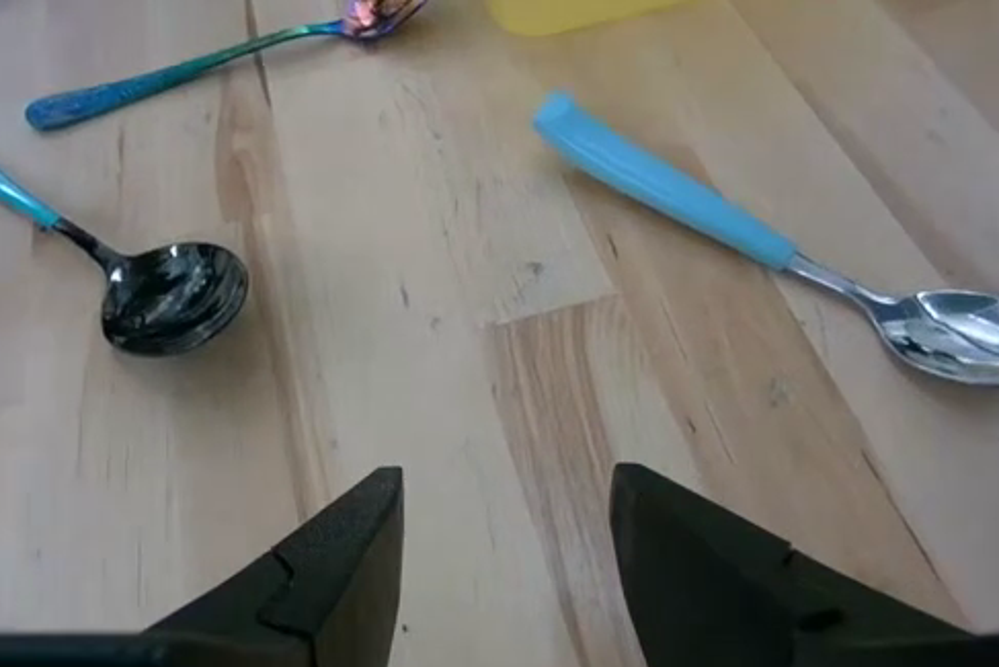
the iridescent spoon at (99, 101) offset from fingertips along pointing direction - 0.171 m
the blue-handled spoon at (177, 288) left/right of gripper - left
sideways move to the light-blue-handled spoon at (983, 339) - right 0.120 m
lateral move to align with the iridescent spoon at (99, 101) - left 0.142 m
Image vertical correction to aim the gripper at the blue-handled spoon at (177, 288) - up
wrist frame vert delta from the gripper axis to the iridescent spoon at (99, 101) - up 0.068 m
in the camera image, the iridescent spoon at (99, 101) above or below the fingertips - above
